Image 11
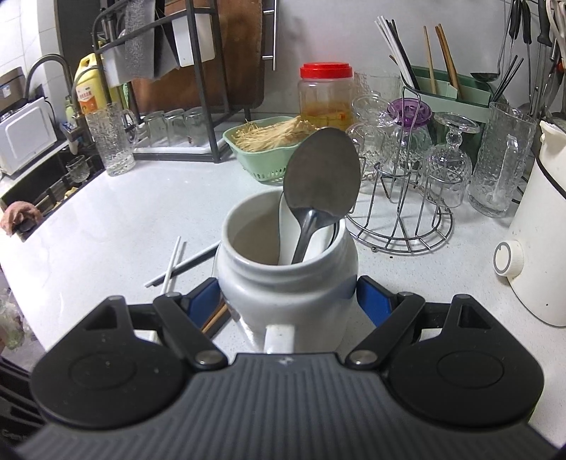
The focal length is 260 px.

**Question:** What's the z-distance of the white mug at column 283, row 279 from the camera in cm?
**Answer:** About 10.4 centimetres

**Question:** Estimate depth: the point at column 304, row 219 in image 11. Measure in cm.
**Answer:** About 12.5 centimetres

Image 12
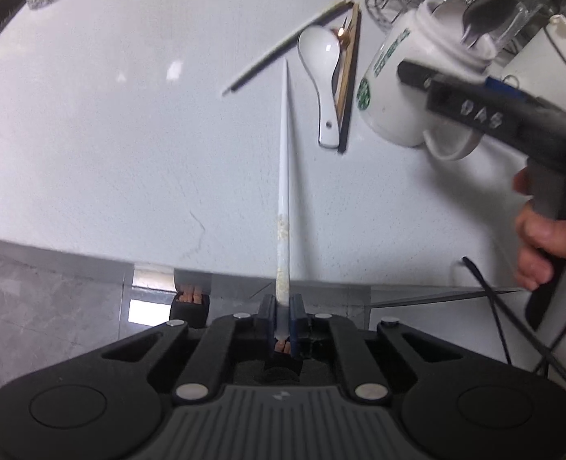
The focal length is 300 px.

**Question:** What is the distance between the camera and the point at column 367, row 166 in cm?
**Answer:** About 24.9 centimetres

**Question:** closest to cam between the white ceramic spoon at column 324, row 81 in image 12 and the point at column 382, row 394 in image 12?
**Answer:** The point at column 382, row 394 in image 12

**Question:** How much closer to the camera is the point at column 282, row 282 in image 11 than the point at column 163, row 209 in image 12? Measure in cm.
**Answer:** 10.4 centimetres

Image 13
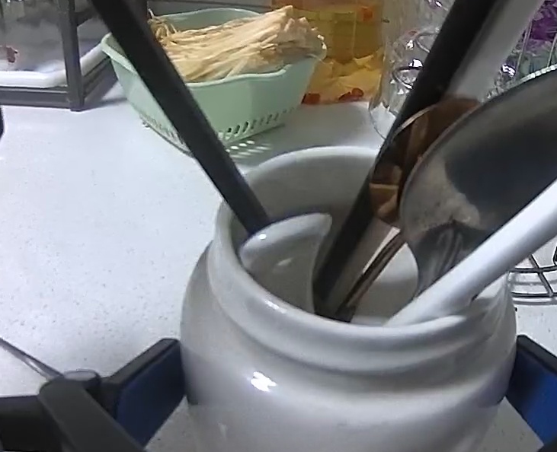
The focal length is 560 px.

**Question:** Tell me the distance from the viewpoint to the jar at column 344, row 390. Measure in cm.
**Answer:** About 8.4 centimetres

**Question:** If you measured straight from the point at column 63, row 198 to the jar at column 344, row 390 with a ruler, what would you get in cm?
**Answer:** About 29.0 centimetres

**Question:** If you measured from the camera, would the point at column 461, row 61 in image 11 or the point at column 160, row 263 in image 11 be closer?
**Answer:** The point at column 160, row 263 in image 11

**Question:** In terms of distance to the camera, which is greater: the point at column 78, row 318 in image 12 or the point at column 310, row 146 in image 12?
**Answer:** The point at column 78, row 318 in image 12

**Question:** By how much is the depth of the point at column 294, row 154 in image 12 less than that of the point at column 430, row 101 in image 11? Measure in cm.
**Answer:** 7.5 centimetres

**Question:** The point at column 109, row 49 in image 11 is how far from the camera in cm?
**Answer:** About 37.2 centimetres

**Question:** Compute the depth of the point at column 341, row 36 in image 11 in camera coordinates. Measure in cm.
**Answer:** About 39.5 centimetres

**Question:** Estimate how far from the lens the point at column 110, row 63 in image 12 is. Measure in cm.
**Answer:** About 23.3 centimetres

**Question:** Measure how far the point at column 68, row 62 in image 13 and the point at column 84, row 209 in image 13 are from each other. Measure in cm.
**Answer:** About 14.7 centimetres

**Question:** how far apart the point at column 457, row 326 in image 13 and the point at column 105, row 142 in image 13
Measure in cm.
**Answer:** About 34.8 centimetres

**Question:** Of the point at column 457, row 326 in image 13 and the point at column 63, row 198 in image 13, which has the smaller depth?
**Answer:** The point at column 457, row 326 in image 13

